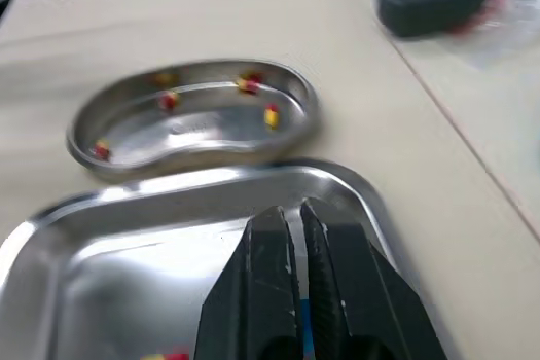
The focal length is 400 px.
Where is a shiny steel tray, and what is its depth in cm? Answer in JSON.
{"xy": [212, 127], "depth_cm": 30.8}
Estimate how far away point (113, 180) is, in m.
0.27
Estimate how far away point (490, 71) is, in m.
0.34
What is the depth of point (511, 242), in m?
0.22
